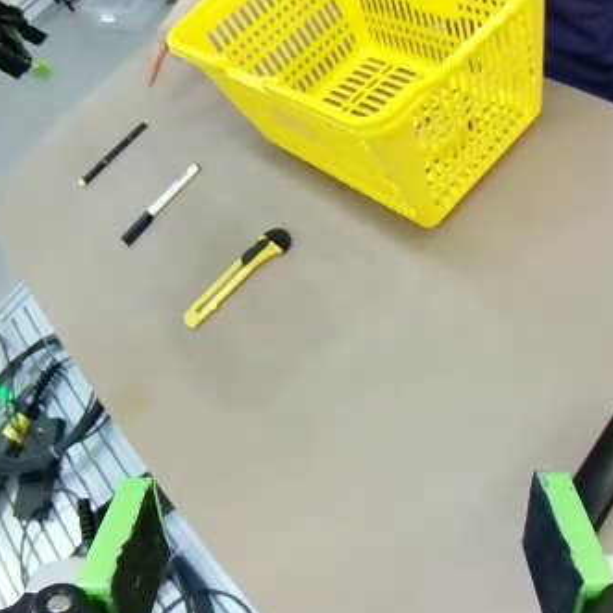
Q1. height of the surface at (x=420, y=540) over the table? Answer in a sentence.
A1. The surface at (x=420, y=540) is 0.000 m above the table.

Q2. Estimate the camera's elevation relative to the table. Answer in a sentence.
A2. The lens's height over the table is 0.514 m.

